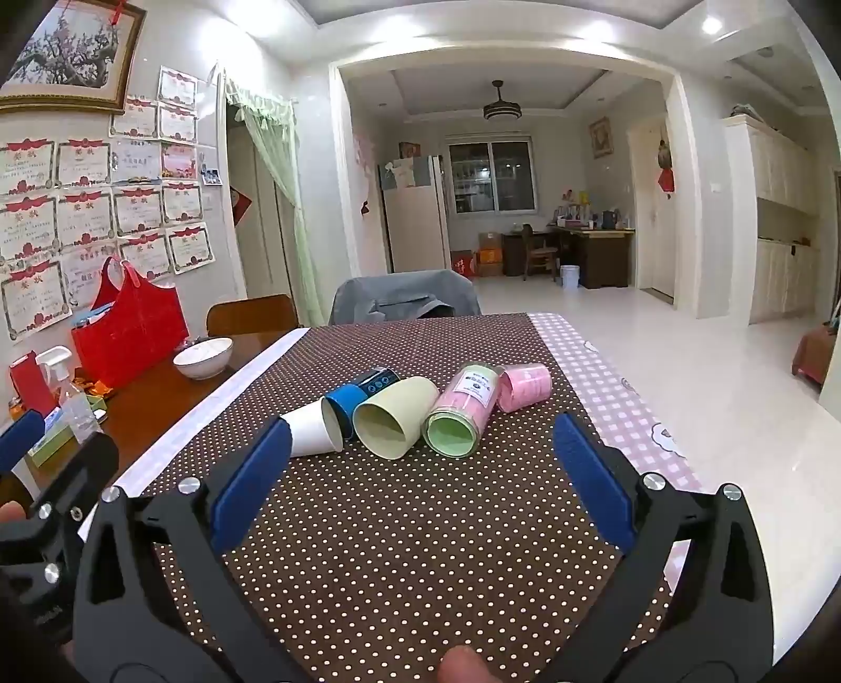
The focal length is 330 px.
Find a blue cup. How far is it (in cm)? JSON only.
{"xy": [358, 392], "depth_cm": 41.3}
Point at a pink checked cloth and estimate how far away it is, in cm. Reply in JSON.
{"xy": [621, 410], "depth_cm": 38.2}
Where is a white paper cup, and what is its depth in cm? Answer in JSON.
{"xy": [310, 432], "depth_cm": 35.4}
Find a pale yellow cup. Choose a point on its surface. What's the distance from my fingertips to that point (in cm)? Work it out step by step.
Where the fingertips would meet: at (424, 414), depth ≈ 12.9 cm
Pale yellow cup: at (396, 416), depth ≈ 34.1 cm
Forward = object depth - fingertip depth = 34.1 - 12.9 = 21.2 cm
Right of the fingertips ≈ -2.8 cm
Down from the fingertips ≈ 6.2 cm
Straight-line distance = √(forward² + right² + down²) = √(21.2² + (-2.8)² + 6.2²) = 22.3 cm
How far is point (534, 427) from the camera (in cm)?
38.9
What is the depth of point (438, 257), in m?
3.982
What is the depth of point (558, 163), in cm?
441.1
